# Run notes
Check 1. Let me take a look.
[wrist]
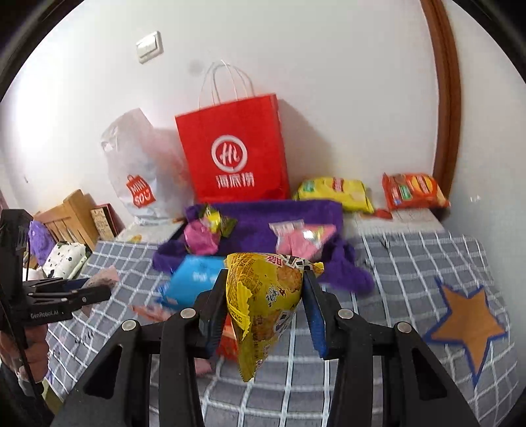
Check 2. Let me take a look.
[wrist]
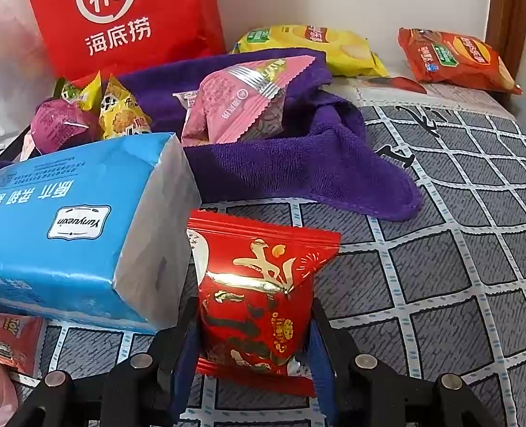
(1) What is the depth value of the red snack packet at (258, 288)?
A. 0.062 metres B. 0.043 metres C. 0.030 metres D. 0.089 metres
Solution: D
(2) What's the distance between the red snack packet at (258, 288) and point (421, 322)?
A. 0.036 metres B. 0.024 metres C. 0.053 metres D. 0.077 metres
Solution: D
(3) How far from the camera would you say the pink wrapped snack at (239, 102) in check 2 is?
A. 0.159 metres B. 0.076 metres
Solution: A
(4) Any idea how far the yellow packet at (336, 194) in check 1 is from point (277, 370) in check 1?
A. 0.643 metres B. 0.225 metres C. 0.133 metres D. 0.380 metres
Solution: D
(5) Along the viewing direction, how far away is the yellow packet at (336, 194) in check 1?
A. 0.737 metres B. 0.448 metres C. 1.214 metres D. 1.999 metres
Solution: B
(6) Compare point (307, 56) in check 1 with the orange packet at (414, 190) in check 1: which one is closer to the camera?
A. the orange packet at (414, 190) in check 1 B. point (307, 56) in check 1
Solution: B
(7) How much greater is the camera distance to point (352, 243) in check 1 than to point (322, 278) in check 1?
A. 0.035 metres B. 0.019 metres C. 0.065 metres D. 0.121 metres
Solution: C
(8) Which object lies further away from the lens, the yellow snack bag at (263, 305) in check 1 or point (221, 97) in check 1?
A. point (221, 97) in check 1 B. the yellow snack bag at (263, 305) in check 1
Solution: A
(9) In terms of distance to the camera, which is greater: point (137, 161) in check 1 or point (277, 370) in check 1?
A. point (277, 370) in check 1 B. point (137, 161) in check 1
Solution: B
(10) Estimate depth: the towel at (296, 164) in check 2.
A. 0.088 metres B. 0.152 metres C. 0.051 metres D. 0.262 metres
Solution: B
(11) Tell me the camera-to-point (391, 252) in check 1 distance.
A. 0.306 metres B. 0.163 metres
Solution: A
